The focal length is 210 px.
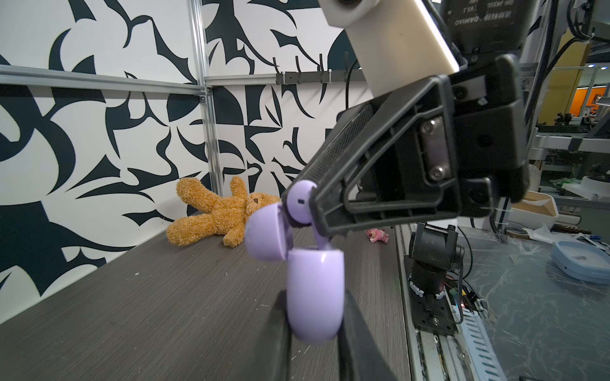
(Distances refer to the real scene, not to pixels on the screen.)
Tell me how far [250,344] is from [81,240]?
0.50 m

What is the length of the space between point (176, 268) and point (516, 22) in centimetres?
67.1

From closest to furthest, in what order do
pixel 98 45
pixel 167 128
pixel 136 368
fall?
1. pixel 136 368
2. pixel 98 45
3. pixel 167 128

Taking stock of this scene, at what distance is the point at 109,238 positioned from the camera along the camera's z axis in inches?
22.55

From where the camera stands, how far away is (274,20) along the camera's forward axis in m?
0.69

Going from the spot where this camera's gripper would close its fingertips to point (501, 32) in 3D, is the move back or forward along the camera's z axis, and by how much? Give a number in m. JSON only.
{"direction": "forward", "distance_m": 0.042}

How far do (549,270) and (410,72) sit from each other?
0.70m

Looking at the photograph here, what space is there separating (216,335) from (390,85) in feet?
1.45

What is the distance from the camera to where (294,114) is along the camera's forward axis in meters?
0.76

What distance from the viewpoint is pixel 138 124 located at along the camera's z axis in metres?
0.62

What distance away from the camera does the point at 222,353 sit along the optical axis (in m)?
0.34

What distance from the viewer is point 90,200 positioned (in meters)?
0.53

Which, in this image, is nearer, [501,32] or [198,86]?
[501,32]

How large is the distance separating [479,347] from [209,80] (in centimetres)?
101.2

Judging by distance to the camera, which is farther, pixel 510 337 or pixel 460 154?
pixel 510 337

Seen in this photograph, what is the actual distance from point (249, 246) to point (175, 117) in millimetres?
821

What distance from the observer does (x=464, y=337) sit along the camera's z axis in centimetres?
36.7

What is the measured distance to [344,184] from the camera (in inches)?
3.20

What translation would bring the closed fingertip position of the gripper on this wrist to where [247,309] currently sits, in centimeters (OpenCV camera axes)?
(-12.7, 18.1, 32.2)

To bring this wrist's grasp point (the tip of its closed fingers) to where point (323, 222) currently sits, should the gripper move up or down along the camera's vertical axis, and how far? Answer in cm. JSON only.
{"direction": "up", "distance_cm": 3.7}

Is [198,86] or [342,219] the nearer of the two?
[342,219]

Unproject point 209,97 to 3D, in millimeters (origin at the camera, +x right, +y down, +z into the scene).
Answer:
(-404, -311, 831)

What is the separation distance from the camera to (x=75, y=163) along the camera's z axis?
0.50 m

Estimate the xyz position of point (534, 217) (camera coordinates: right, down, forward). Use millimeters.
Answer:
(694, 105, 665)

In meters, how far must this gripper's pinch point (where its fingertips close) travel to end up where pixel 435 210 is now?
0.07

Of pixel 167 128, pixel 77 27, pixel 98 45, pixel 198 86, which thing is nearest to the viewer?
pixel 77 27

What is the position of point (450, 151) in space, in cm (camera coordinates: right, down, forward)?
(6.4, -1.3, 10.0)
